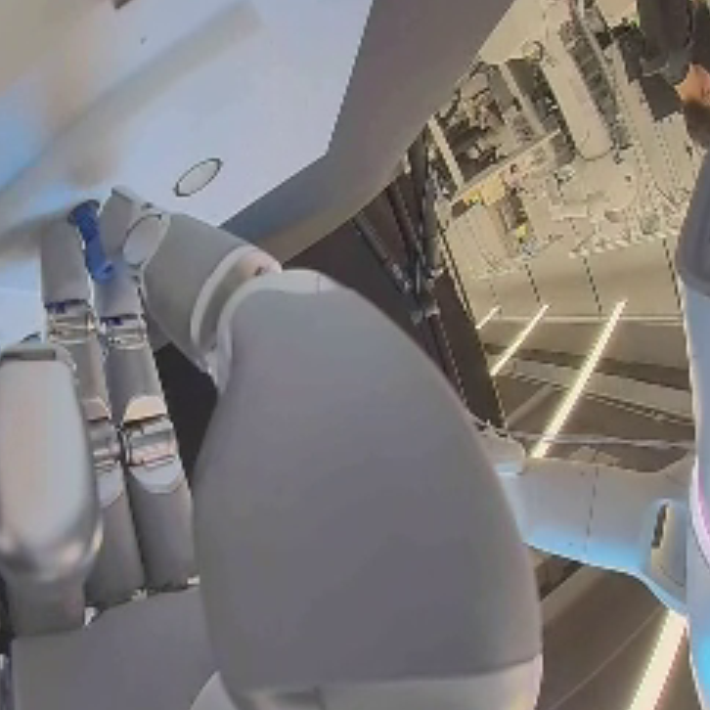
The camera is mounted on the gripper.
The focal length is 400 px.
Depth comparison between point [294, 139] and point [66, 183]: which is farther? point [294, 139]
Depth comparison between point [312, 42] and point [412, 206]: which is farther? point [412, 206]
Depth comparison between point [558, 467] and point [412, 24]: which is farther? point [558, 467]
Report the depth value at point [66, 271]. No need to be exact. 99 mm
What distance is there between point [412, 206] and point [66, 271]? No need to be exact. 698 mm
